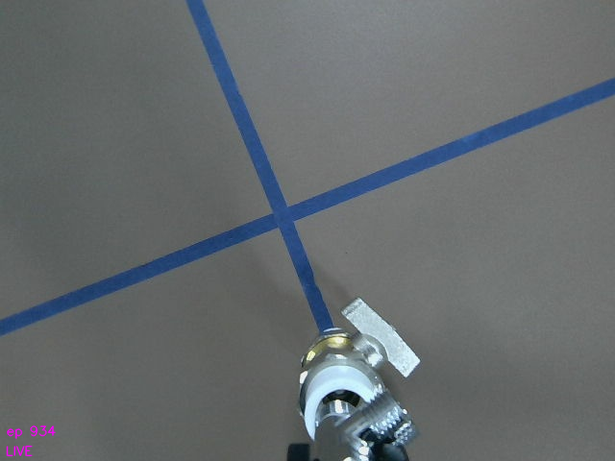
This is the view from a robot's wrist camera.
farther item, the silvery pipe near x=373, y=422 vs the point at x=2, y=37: point at x=2, y=37
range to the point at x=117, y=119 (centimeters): 28.6
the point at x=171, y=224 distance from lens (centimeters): 28.6
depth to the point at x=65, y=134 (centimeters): 28.7
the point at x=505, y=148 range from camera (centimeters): 27.5
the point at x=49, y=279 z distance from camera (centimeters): 29.0
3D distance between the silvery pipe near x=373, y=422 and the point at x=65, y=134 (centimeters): 25.7
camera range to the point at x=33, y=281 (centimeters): 29.1
